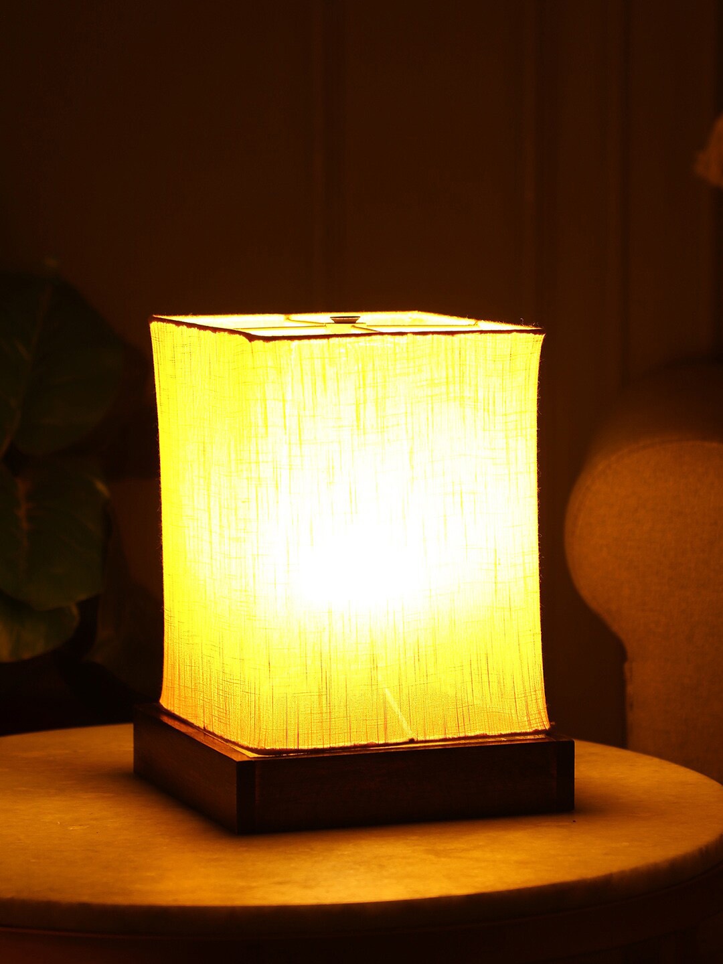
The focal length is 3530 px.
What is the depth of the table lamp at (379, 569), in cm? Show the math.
Edge pixels: (353, 313), (353, 825)
Physical size ≈ 28.8 cm
Size in pixels = 825 - 313 = 512 px
Depth = focal length * physical size / size in pixels = 3530 * 28.8 / 512 = 198.6 cm
